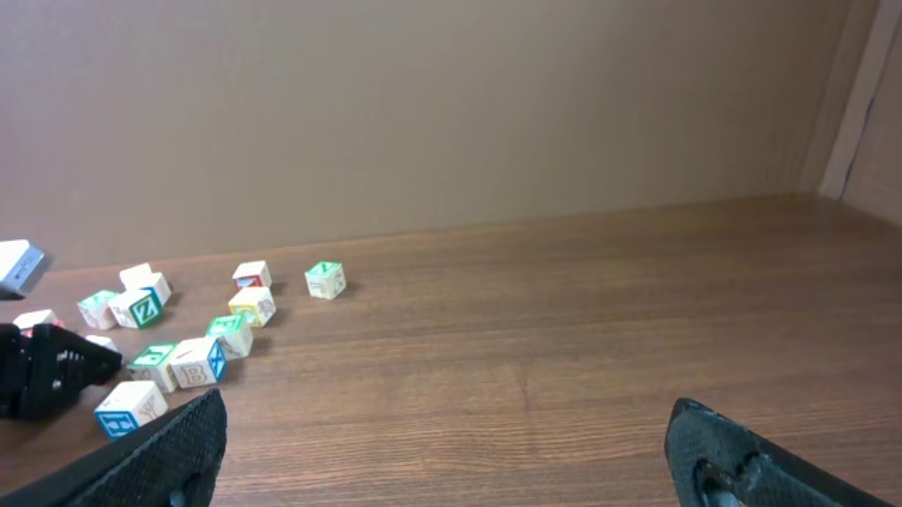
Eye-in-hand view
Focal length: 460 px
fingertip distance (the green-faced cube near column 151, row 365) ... 37.0 cm
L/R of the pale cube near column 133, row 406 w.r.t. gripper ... Left
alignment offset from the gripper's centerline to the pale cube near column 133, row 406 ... 22.9 cm to the left, 16.7 cm down
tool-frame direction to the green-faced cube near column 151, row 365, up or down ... Down
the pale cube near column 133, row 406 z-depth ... 32.8 cm
